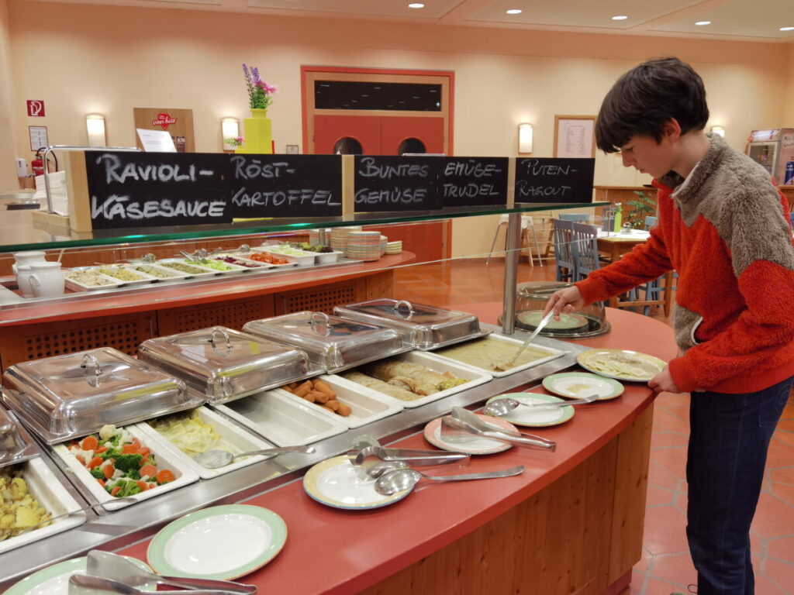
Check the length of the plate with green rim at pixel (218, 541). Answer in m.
Estimated 0.23 m.
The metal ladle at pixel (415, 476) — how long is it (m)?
That's around 0.27 m.
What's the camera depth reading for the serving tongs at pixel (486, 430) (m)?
I'd estimate 1.73 m.
